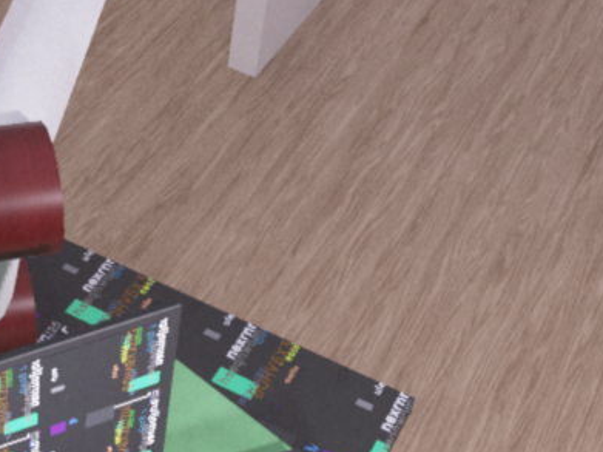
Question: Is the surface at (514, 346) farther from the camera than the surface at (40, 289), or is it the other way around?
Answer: the surface at (514, 346)

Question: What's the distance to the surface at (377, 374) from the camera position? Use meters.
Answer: 2.33 meters

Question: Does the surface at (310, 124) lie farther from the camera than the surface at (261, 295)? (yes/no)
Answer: yes

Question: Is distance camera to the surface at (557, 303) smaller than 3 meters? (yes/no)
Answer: yes

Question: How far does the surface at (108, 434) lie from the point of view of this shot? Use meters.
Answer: 0.94 meters

